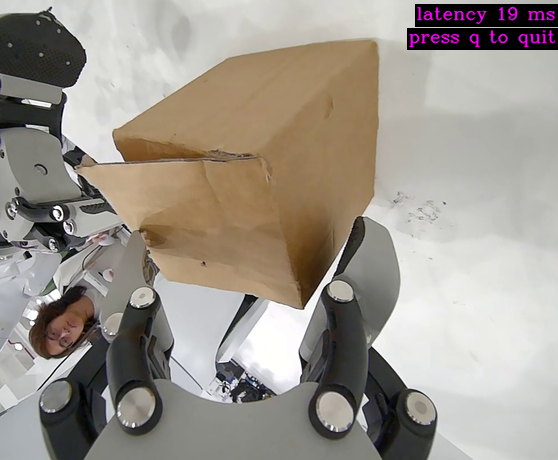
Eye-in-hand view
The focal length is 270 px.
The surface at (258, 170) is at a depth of 0.07 metres.
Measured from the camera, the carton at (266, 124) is 0.07 metres away.
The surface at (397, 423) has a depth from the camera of 0.07 metres.
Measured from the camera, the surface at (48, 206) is 0.14 metres away.
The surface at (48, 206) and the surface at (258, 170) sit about 0.15 metres from each other.
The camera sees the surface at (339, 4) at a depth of 0.10 metres.
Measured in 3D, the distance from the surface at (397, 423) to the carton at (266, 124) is 0.09 metres.
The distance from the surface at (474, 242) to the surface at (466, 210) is 0.02 metres.
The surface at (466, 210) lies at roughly 0.13 metres from the camera.
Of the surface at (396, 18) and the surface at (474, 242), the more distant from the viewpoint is the surface at (474, 242).
